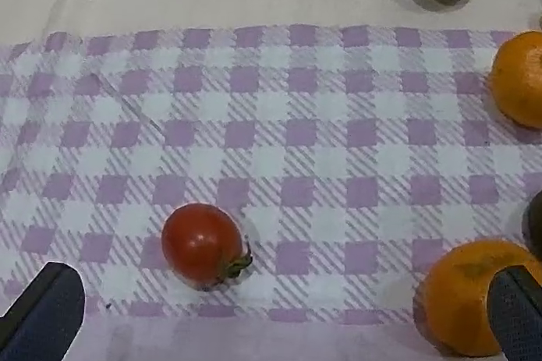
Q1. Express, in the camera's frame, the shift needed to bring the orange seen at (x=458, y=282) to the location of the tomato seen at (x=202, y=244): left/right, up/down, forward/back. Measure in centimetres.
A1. left 8.1, up 0.9, forward 1.8

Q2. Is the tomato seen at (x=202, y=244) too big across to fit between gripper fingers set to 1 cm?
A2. Yes.

